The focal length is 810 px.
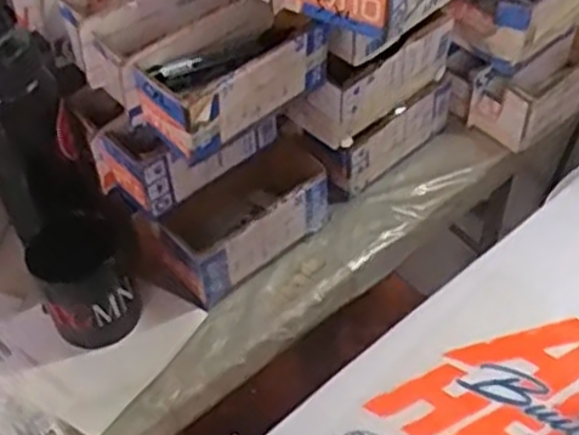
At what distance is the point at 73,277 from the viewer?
26.67 inches

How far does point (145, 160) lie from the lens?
0.670m

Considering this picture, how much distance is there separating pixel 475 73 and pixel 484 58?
21 millimetres

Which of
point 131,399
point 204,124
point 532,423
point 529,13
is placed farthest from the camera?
point 529,13

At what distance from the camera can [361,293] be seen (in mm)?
802

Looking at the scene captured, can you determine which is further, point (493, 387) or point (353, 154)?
point (353, 154)

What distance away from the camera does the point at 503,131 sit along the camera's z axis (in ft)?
2.787

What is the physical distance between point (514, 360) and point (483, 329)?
30mm

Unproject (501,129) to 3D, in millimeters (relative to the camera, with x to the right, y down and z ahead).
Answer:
(221, -92, 848)

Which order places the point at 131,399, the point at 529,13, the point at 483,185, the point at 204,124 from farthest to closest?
1. the point at 483,185
2. the point at 529,13
3. the point at 131,399
4. the point at 204,124

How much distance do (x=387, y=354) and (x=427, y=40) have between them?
340 millimetres

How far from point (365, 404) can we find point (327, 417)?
0.027m

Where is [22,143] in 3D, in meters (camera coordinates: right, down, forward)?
(-0.234, -0.064, 0.710)

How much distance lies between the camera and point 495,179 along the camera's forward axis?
86.8 centimetres

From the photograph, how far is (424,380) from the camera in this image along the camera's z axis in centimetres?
54.5

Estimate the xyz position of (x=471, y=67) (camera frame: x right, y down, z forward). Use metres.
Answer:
(0.190, -0.157, 0.849)

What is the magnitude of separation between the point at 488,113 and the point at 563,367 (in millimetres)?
370

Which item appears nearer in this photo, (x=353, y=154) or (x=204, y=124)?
(x=204, y=124)

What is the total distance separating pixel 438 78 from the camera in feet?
2.713

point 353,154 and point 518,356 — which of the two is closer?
point 518,356

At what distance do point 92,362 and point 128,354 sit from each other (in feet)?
0.104

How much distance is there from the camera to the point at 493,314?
577 millimetres

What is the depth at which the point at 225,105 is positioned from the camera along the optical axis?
0.630 meters
